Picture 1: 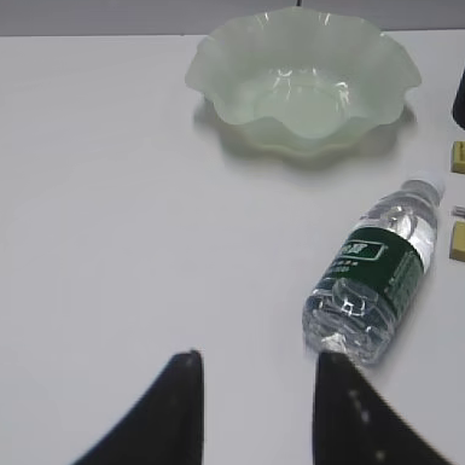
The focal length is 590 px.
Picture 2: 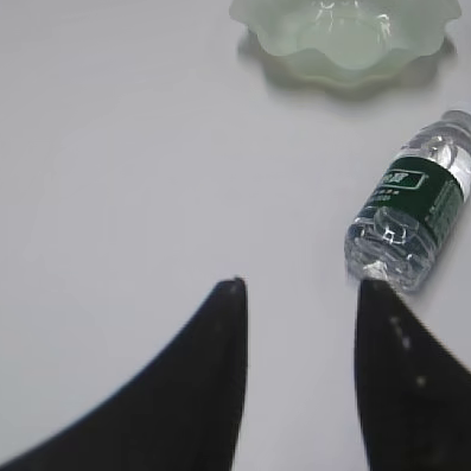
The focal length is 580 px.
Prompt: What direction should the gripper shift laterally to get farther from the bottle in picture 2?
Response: left

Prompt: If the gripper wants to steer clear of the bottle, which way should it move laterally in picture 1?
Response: left

